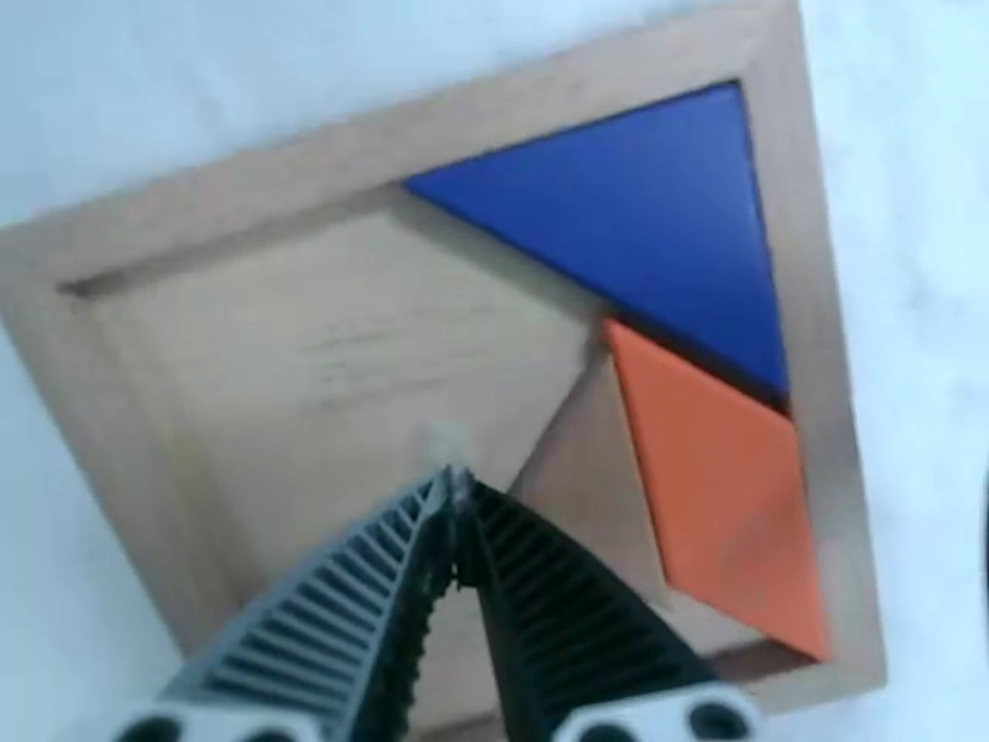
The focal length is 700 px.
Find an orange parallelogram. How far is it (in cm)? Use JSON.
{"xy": [711, 481], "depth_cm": 11.1}
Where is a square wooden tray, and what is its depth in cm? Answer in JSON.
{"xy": [387, 147], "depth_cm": 9.7}
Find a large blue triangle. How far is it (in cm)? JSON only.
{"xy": [634, 215], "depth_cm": 9.9}
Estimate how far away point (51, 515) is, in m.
0.118
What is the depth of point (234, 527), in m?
0.119
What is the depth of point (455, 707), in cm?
13.2
